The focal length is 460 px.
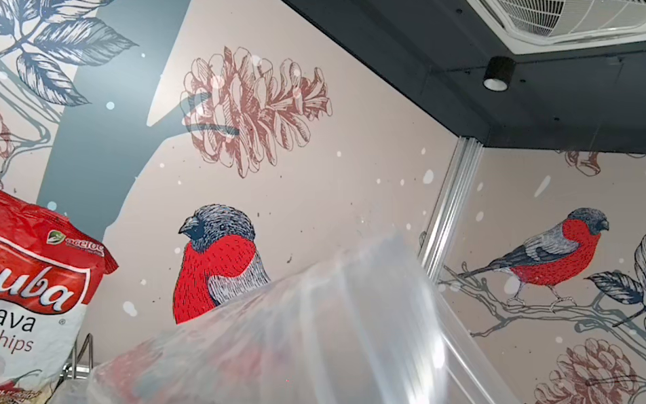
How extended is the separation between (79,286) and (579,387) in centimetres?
69.9

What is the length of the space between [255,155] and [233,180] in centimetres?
5.1

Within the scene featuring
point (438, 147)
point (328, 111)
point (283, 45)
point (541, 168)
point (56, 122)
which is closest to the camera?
point (56, 122)

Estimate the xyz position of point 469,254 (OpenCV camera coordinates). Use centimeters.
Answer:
(27.9, 10.0, 89.8)

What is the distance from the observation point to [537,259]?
803mm

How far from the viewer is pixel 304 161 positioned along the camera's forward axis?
768mm

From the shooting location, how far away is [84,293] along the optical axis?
0.42 m

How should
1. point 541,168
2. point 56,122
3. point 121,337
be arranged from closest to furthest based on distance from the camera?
point 56,122, point 121,337, point 541,168

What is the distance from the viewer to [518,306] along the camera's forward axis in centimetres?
79.4

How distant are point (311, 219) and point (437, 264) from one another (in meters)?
0.30

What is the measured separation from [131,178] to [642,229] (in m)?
0.73

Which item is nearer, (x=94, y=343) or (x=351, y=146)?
(x=94, y=343)

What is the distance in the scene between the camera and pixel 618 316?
0.69 m

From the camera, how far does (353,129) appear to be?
82.9 centimetres

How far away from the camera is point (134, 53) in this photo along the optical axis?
23.07 inches

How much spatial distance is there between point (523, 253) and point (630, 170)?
0.627 feet

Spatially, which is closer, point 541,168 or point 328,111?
point 328,111

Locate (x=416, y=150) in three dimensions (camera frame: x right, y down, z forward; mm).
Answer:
(182, -88, 940)

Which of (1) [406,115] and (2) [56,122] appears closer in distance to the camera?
(2) [56,122]

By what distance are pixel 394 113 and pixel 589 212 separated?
36.0 centimetres

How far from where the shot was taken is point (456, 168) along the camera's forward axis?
972mm

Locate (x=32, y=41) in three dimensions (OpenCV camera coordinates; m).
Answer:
(-0.323, -0.164, 0.515)

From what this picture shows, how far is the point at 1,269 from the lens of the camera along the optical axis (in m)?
0.40
